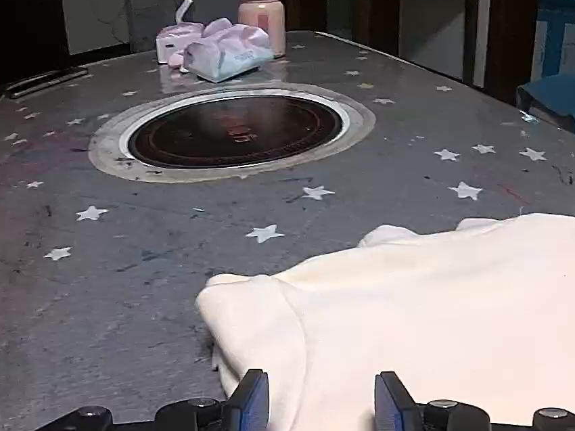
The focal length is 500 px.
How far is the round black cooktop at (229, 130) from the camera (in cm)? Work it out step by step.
True span ≈ 23.6 cm
Edges: (129, 139), (342, 122)
Span in the image = √((342 − 129)² + (139 − 122)²) = 214 px
Depth = focal length × true span / span in the image = 500 × 23.6 / 214 = 55.1 cm
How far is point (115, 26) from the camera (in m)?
4.030
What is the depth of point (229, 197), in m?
0.385
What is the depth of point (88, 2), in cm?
381.2
